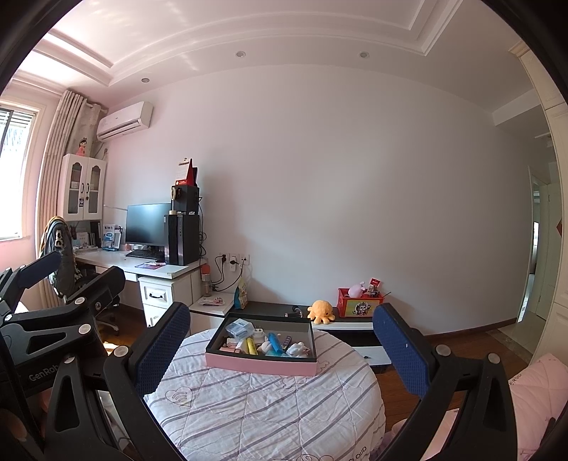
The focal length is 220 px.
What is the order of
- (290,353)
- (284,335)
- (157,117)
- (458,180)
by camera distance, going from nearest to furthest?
(290,353) < (284,335) < (458,180) < (157,117)

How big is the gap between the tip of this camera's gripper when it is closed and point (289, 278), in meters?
1.62

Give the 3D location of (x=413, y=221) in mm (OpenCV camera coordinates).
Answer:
(1122, -180, 1585)

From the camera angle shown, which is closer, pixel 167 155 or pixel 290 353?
pixel 290 353

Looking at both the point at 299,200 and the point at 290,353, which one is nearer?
the point at 290,353

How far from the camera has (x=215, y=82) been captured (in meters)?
1.66

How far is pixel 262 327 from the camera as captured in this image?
0.71 m

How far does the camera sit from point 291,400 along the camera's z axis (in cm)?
38.5

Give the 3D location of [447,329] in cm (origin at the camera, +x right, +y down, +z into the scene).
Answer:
(169.9, 88.2, 161.0)

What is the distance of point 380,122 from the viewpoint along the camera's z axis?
1.55m

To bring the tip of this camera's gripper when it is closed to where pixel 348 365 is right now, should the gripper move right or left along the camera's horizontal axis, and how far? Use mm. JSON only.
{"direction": "right", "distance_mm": 184}

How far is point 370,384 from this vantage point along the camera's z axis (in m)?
0.42

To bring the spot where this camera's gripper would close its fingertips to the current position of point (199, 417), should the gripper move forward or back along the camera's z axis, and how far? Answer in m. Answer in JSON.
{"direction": "forward", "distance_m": 0.173}

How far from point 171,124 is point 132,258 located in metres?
1.33

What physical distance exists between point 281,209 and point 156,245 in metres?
1.10

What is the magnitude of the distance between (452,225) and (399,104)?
1.22 m

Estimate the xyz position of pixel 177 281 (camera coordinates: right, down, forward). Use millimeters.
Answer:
(-674, 251, 1316)

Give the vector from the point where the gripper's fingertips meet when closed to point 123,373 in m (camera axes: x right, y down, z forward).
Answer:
(-0.059, 0.012, -0.075)

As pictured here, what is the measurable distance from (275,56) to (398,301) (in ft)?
8.05

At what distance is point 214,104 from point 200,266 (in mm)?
1480

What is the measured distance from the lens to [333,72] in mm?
1538

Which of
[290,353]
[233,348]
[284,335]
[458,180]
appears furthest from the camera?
[458,180]

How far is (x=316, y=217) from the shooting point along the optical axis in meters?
1.67

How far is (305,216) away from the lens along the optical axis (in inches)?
66.07

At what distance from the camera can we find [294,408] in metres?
0.36

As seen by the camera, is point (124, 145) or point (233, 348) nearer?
point (233, 348)

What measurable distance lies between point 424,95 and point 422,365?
97.16 inches
